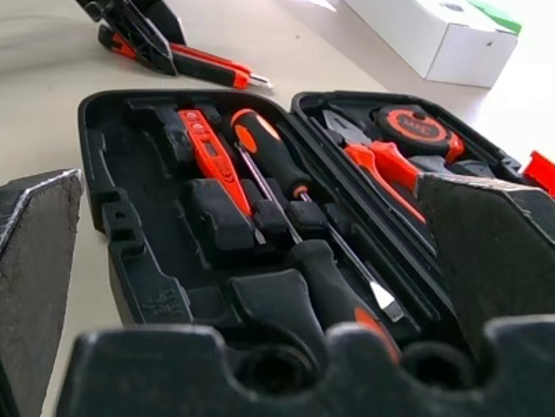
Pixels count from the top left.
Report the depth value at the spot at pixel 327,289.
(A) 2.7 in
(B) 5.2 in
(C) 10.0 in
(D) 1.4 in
(C) 10.0 in
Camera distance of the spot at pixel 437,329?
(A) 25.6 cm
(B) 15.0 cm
(A) 25.6 cm
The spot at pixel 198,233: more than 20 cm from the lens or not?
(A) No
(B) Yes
(B) Yes
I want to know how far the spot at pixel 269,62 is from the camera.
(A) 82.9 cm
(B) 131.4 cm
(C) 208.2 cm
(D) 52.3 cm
(D) 52.3 cm
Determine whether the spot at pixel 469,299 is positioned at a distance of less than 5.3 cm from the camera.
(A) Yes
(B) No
(B) No
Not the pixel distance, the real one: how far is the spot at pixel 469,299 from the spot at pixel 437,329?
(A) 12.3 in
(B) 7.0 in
(B) 7.0 in
